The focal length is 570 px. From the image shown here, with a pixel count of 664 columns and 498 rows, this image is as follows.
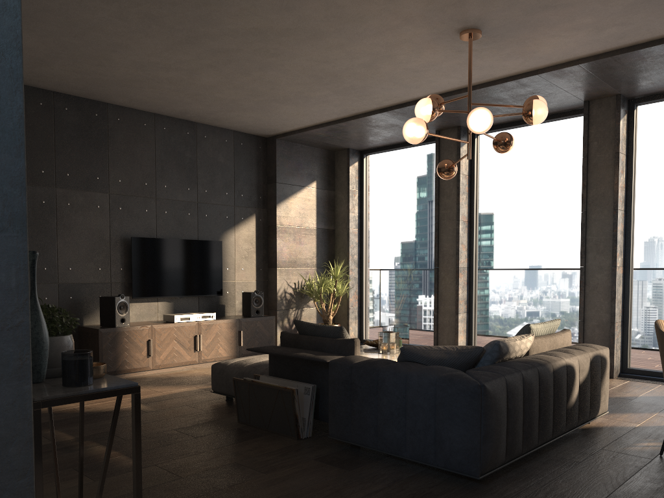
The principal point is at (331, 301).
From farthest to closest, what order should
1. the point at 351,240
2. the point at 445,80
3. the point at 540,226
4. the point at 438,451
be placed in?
the point at 351,240 → the point at 540,226 → the point at 445,80 → the point at 438,451

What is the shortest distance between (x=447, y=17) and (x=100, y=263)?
4.45m

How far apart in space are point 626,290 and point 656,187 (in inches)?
44.3

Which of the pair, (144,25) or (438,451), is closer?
(438,451)

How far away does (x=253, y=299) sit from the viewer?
295 inches

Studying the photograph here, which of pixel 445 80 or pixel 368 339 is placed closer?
pixel 445 80

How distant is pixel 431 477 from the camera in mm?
3201

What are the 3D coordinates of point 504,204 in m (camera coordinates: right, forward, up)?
(2.18, 7.26, 1.23)

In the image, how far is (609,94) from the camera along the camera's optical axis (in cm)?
603

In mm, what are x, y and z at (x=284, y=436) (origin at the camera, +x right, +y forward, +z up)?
(-332, 3991, -938)

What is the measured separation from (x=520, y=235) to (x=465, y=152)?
1299mm

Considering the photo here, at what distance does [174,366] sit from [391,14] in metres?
4.36

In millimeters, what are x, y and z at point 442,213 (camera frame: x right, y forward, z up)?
(1464, 7581, 1171)

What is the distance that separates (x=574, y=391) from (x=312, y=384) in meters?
1.78

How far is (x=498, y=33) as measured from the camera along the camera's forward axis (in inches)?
181

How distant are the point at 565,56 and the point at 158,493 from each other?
4.82 m

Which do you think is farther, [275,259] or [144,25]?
[275,259]

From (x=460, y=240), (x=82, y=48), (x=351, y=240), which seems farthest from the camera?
(x=351, y=240)

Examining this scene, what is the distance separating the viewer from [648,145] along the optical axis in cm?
610

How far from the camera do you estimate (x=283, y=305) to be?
8.23m

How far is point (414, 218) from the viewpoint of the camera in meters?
8.22

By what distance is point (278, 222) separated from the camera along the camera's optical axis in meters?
8.11

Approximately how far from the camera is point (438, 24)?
4419mm
